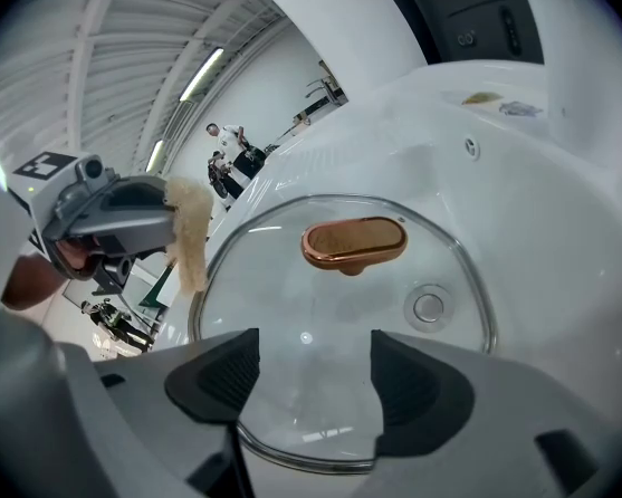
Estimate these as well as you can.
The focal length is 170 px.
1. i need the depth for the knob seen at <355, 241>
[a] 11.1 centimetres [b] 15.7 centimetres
[a]
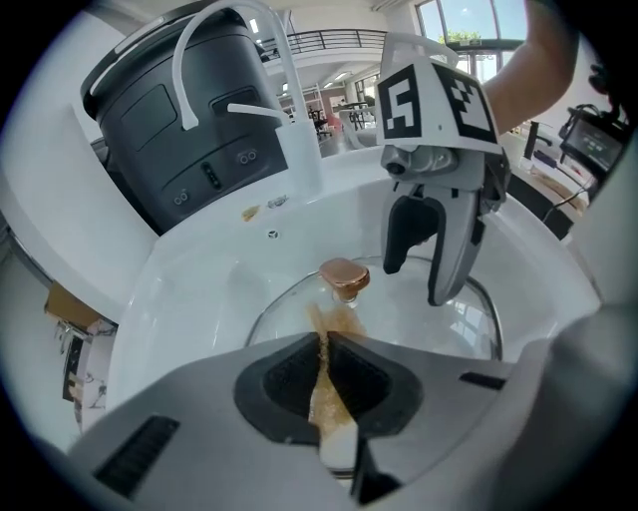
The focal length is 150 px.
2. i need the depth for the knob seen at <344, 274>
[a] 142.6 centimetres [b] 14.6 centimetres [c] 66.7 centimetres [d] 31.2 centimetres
[b]
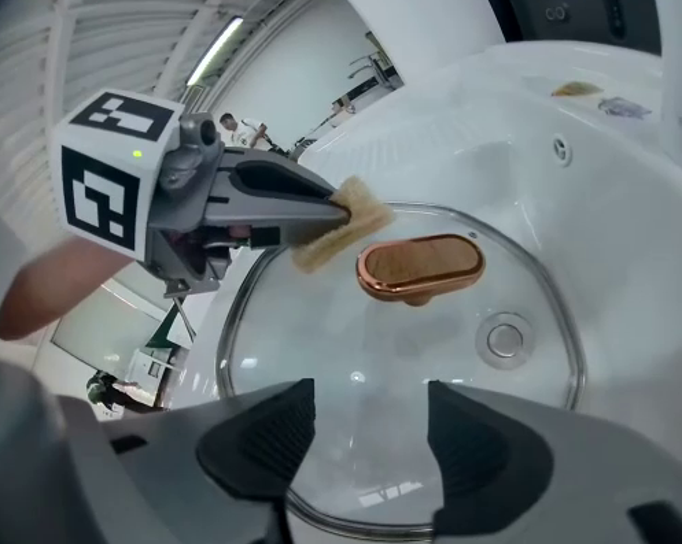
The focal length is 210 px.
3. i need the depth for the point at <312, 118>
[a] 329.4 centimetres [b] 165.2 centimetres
[a]
